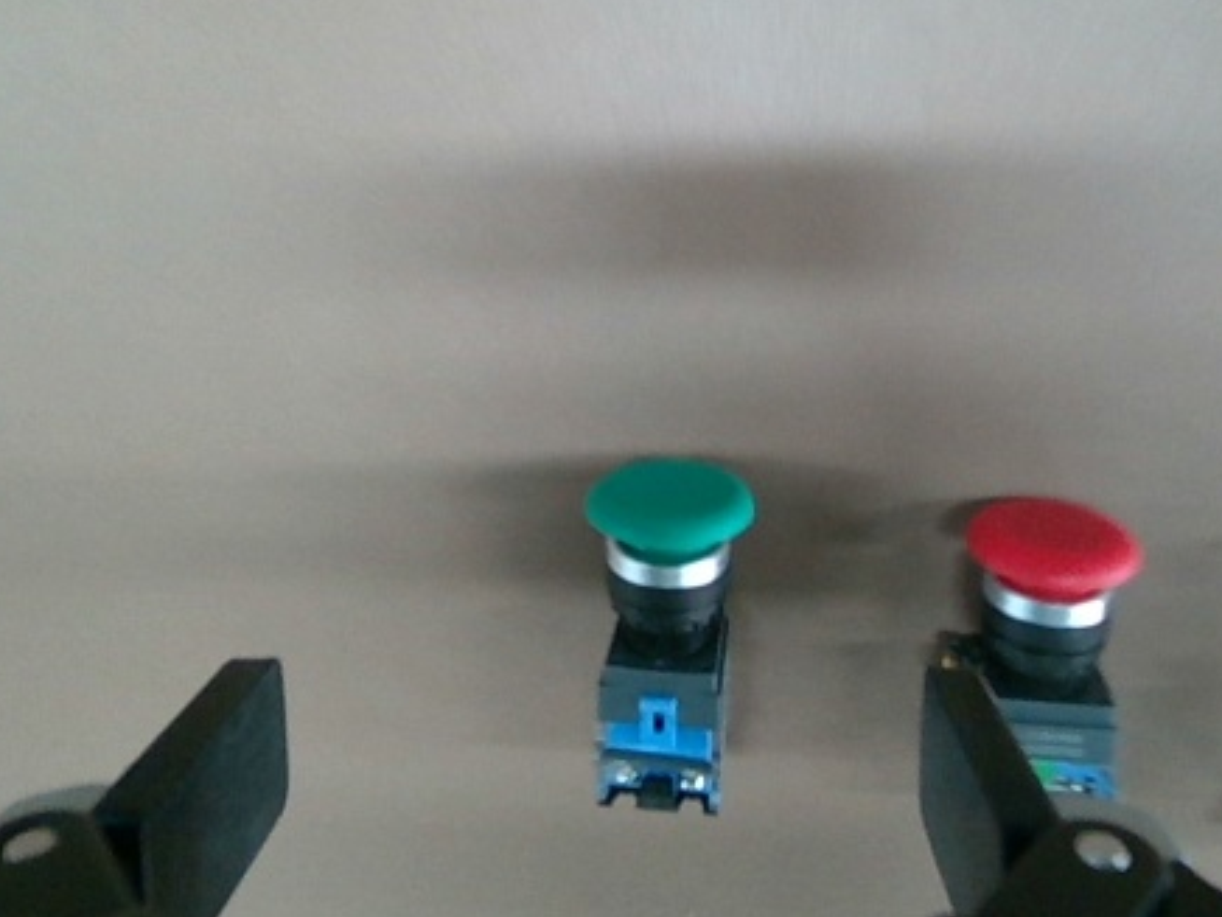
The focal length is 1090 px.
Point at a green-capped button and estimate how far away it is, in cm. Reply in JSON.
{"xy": [668, 511], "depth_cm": 24.9}
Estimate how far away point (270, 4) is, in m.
0.264
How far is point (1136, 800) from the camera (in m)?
0.282
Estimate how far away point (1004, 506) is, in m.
0.266
